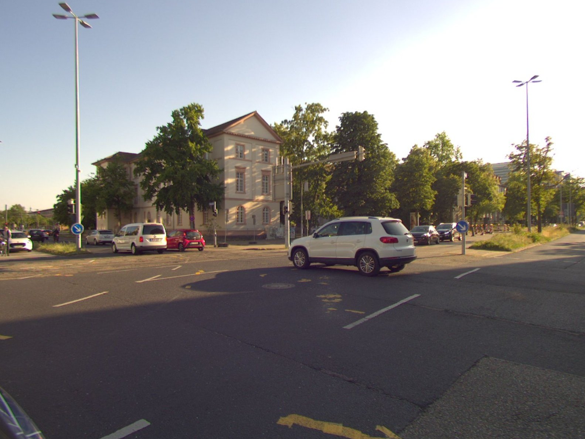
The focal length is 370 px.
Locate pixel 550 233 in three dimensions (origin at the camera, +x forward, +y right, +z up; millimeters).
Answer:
(39594, 27952, -1438)

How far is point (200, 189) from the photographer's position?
40903 millimetres

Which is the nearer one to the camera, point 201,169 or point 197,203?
point 201,169

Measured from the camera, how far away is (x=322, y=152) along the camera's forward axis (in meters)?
58.0

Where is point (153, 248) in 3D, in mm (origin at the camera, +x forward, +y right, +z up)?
(20593, -7751, -1572)

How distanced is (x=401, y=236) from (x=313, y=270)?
3.19 metres

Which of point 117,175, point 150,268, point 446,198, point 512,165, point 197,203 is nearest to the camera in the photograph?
point 150,268

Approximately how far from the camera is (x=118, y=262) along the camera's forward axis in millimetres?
15927

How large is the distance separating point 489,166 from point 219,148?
60516mm

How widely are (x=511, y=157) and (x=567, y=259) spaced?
27482 millimetres

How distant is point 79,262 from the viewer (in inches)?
667

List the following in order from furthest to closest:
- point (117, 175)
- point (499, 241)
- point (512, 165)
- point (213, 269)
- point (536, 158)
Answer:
point (117, 175)
point (512, 165)
point (536, 158)
point (499, 241)
point (213, 269)

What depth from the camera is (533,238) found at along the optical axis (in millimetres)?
27402

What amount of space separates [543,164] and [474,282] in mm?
33237

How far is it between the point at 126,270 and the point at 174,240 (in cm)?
1220

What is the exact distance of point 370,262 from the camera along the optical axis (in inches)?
404

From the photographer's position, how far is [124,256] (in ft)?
64.9

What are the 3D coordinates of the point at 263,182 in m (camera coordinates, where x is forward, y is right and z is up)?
(48.64, -3.82, 4.73)

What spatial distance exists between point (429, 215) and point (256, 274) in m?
67.8

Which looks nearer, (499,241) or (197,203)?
(499,241)

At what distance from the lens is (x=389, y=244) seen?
9.81 m

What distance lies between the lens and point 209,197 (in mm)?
40680
